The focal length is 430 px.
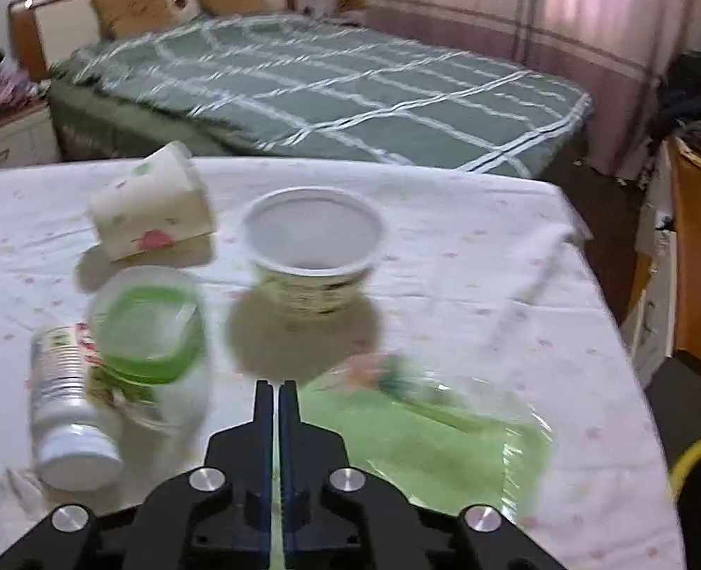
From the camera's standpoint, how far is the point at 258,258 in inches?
8.93

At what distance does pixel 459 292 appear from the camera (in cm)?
29.7

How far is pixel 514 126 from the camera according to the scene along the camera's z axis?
1.121m

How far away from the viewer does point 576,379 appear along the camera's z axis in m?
0.249

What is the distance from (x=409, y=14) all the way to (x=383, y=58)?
141.3cm

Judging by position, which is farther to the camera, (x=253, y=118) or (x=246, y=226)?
(x=253, y=118)

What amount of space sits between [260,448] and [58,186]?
390mm

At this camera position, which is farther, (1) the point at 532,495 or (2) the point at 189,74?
(2) the point at 189,74

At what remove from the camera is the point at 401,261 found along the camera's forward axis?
0.317 meters

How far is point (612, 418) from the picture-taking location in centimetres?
22.8

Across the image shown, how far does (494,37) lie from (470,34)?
18.0cm

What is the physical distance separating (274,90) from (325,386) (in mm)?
1211

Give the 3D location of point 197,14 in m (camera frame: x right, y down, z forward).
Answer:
(-0.821, -1.600, 2.053)

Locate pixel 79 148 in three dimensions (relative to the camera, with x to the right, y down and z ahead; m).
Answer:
(-1.103, -0.582, 1.470)

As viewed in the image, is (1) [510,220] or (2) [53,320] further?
(1) [510,220]

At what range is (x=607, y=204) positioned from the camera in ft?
7.190

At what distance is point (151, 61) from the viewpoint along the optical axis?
60.56 inches

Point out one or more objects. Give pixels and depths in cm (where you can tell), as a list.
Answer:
- white tub (312,257): 27.4 cm
- green plastic bag (425,448)
